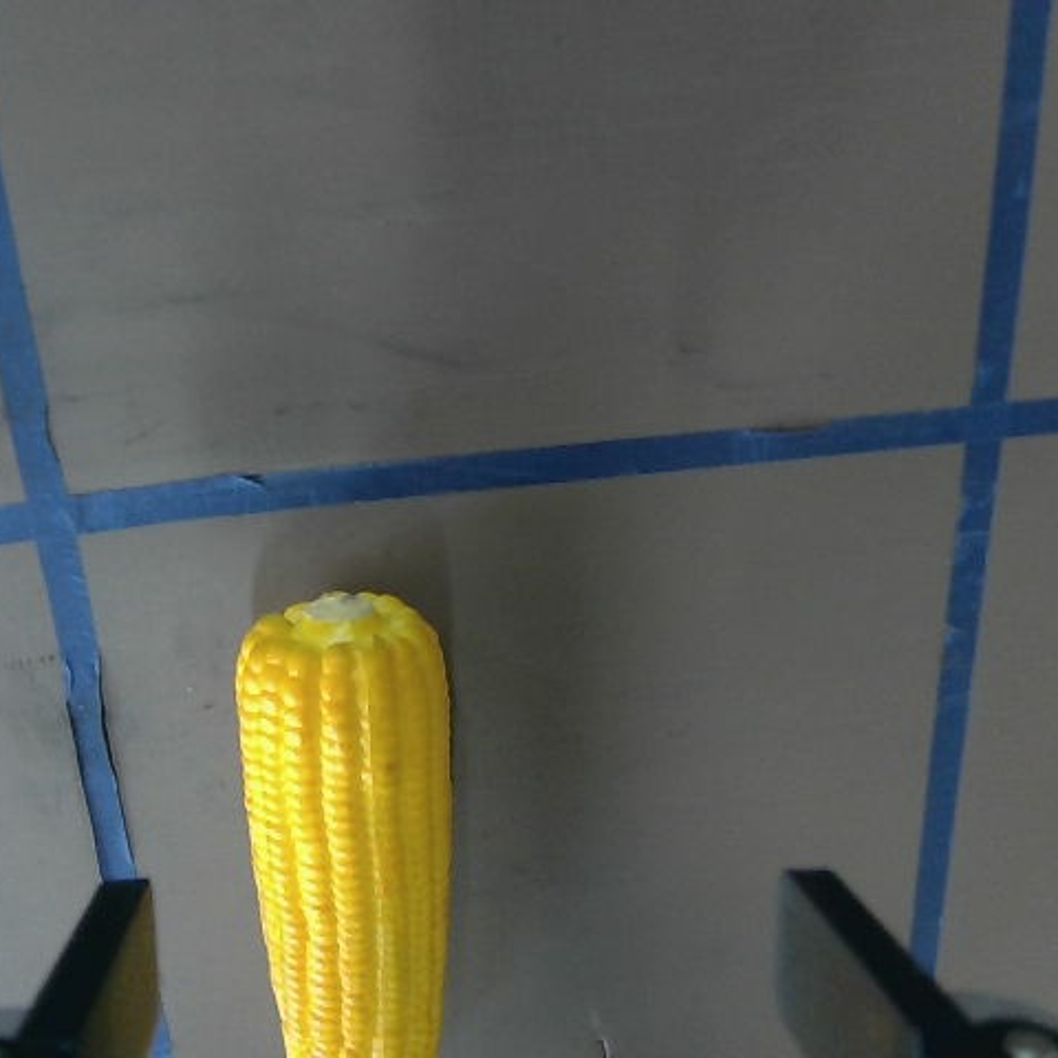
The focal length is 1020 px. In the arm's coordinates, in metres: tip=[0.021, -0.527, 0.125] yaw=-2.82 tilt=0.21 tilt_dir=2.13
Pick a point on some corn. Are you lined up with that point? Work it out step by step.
Corn: pixel (340, 673)
Going straight down, the gripper lands at: (417, 693)
Offset right in the image ≈ -0.017 m
Offset up in the image ≈ 0.007 m
Image right, in the arm's axes = (cos(yaw), sin(yaw)) = (cos(-2.82), sin(-2.82)) = (-0.949, -0.316)
Image up, in the arm's axes = (-sin(yaw), cos(yaw)) = (0.316, -0.949)
Move = offset right · image right + offset up · image up = -0.017 · (-0.949, -0.316) + 0.007 · (0.316, -0.949) = (0.018, -0.001) m
Target = tip + move = (0.021, -0.527) + (0.018, -0.001) = (0.039, -0.528) m
Distance to move = √(0.018² + (-0.001)²) = 0.018 m
Lined up (within 0.02 m)? 0.018 < 0.02, so yes
